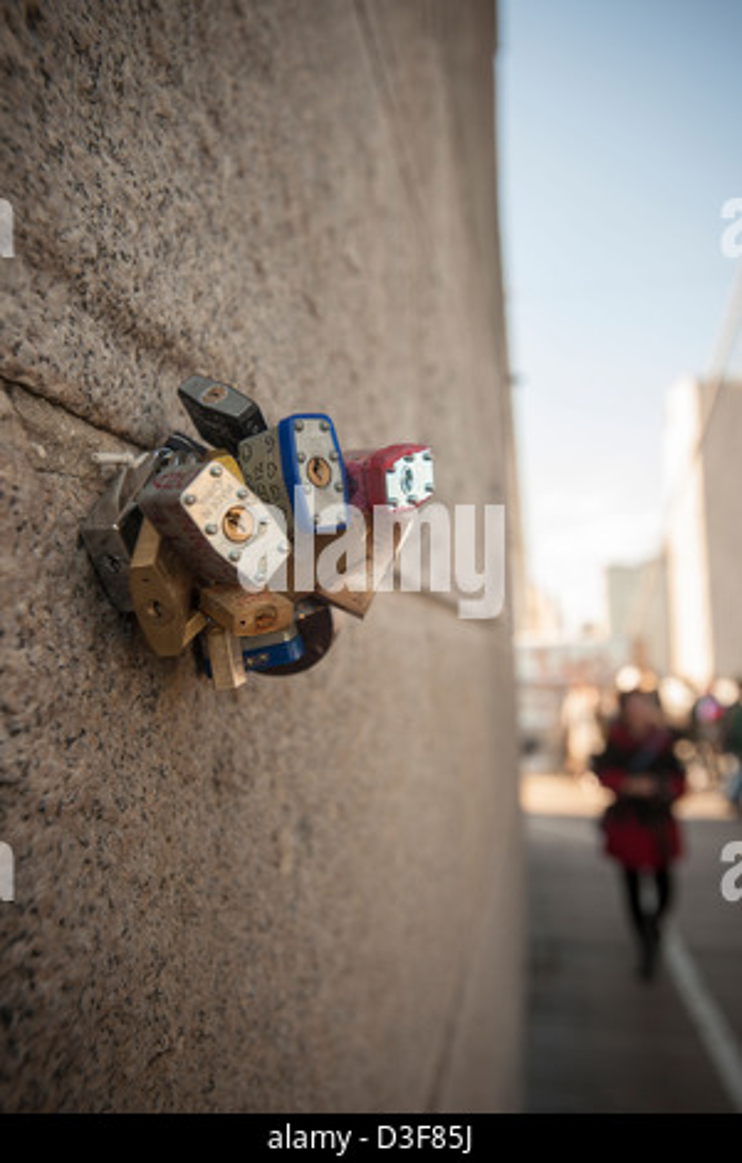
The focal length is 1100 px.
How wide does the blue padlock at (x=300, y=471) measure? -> About 4.7 centimetres.
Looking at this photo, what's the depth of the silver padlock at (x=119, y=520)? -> The camera is 40.9 centimetres from the silver padlock at (x=119, y=520).
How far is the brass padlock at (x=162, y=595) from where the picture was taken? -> The depth is 40.5 centimetres.
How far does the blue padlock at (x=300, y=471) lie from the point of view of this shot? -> Its depth is about 41.8 centimetres.
